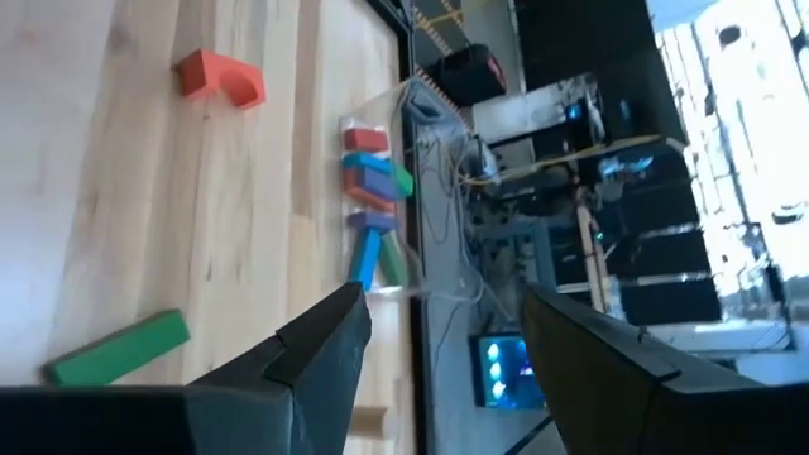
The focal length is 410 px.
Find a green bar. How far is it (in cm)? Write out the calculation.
Location: (91, 367)
Edge pixels: (110, 336), (127, 372)
Apparent size = √((127 − 110)² + (372 − 336)²) = 40 px
True size ≈ 2.4 cm
Depth = focal length × true size ÷ apparent size = 410 × 2.4 ÷ 40 = 24.6 cm
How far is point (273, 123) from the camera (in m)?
0.411
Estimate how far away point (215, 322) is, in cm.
31.7
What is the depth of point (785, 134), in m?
3.145
